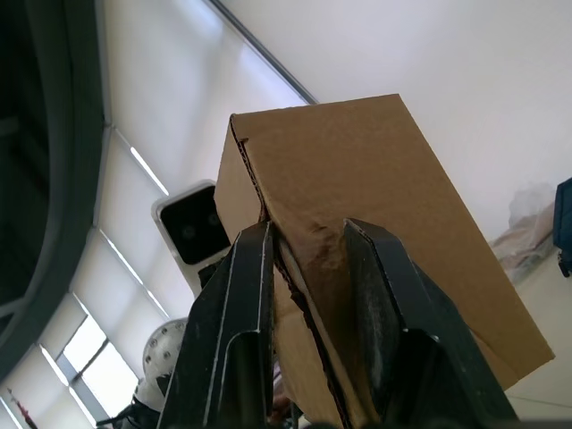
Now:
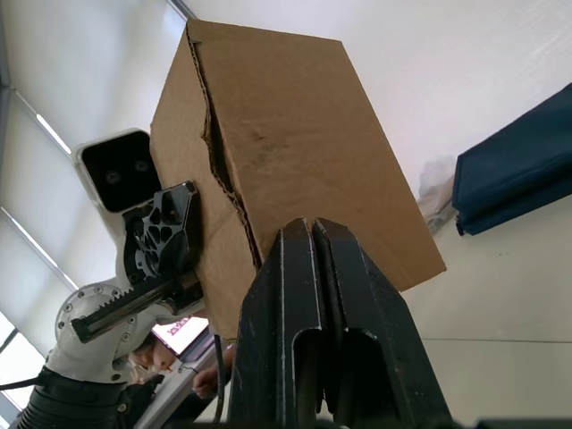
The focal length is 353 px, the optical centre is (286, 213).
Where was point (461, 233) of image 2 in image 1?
[566, 274]
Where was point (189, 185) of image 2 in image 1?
moved
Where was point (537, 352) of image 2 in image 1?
out of view
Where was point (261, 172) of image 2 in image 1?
moved
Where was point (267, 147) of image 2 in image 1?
moved
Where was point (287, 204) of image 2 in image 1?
hidden
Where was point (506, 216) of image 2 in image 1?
out of view
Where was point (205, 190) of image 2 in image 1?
moved
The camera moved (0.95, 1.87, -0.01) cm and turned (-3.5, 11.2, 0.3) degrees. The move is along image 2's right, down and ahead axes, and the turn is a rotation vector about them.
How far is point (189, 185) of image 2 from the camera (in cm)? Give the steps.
Match in image 1: it moved, so can't triangulate
Depth ≈ 13.2 cm
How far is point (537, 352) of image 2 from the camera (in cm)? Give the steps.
Match in image 1: out of view, so can't triangulate
Depth ≈ 26.2 cm
